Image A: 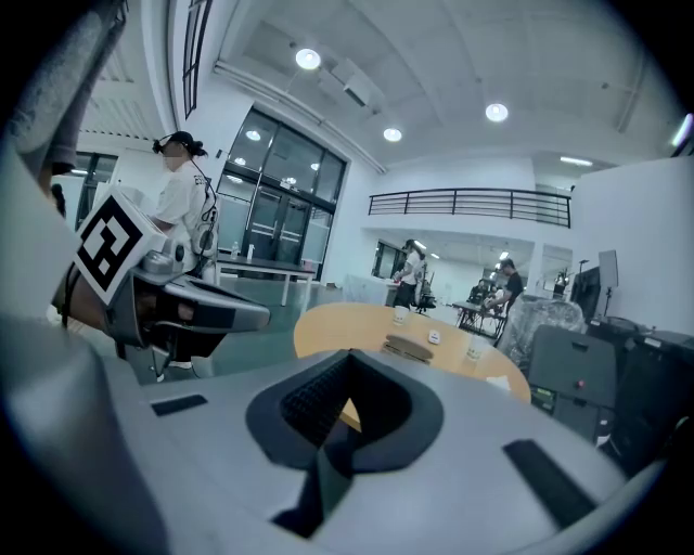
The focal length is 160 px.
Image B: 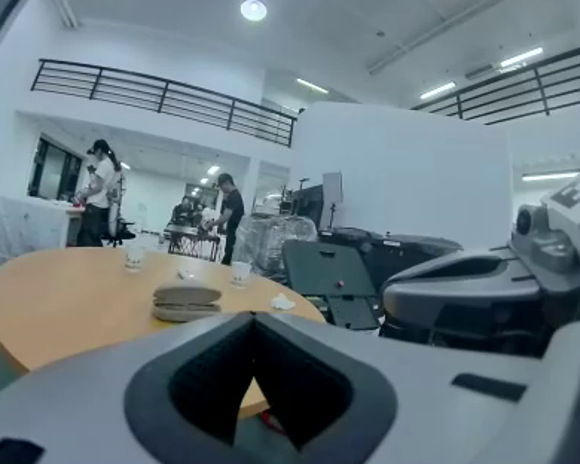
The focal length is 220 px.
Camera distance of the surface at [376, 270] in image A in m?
Around 6.39 metres.
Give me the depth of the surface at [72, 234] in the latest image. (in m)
I'd estimate 1.72 metres.
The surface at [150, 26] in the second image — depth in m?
The surface at [150, 26] in the second image sits about 2.87 metres away.
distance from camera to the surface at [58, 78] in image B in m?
It's about 2.27 metres away.
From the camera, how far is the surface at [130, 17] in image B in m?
2.52 metres.
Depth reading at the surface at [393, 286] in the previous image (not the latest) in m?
It's about 2.77 metres away.
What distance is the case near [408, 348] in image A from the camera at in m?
It's roughly 0.47 metres from the lens.
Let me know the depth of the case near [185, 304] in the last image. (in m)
Close to 0.48 metres.
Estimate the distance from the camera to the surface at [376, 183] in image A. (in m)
Around 5.56 metres.
